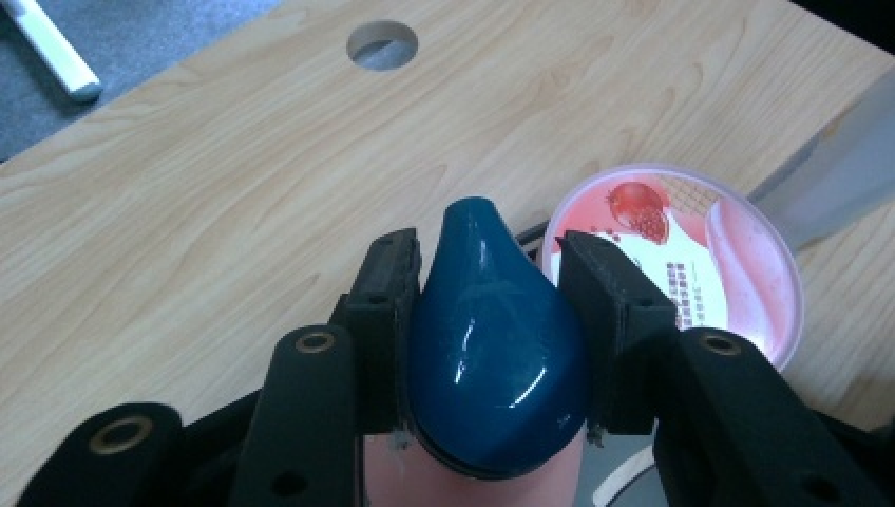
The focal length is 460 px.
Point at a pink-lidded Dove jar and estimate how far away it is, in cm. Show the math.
Position in the image: (699, 239)
Edge pixels: (562, 203), (800, 295)
Size in the image = √((800 - 562)² + (295 - 203)²) = 255 px
Physical size ≈ 9.2 cm
Distance from the camera = focal length × physical size / size in the image = 460 × 9.2 / 255 = 16.6 cm
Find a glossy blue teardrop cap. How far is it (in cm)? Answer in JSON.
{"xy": [494, 374], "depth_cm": 8.4}
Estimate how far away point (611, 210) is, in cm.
18.0
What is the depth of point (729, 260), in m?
0.17
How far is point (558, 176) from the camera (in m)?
0.27
